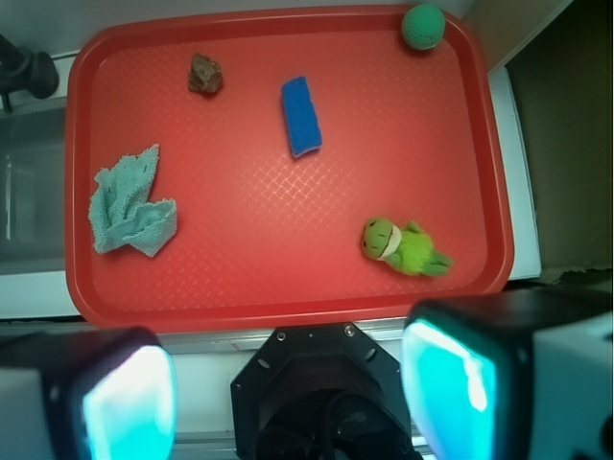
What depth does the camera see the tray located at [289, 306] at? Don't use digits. Twenty-eight centimetres
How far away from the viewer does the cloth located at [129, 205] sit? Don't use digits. Twenty-eight centimetres
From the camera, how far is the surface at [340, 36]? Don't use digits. Thirty-one centimetres
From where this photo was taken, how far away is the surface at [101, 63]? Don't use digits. Thirty centimetres
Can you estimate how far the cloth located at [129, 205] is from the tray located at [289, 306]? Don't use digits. Seventeen centimetres
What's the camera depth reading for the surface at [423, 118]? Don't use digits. Thirty-one centimetres
